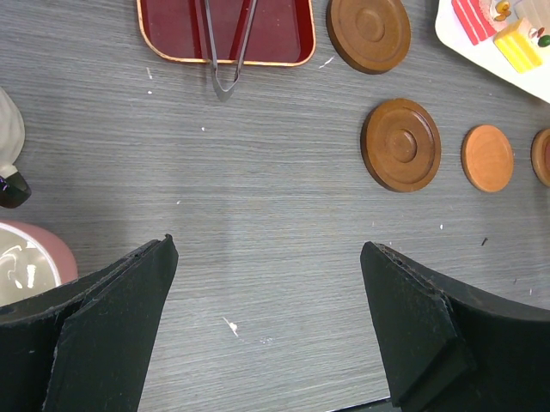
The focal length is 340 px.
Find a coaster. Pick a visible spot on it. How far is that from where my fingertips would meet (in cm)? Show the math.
Where the fingertips would meet: at (268, 249), depth ≈ 14.9 cm
Coaster: at (400, 137), depth ≈ 39.0 cm
Forward = object depth - fingertip depth = 39.0 - 14.9 = 24.1 cm
Right of the fingertips ≈ 14.7 cm
Down from the fingertips ≈ -10.0 cm
Total distance = sqrt(forward^2 + right^2 + down^2) = sqrt(24.1^2 + 14.7^2 + (-10.0)^2) = 29.9 cm
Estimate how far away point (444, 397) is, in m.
0.082
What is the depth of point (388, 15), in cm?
39.0
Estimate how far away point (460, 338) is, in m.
0.073
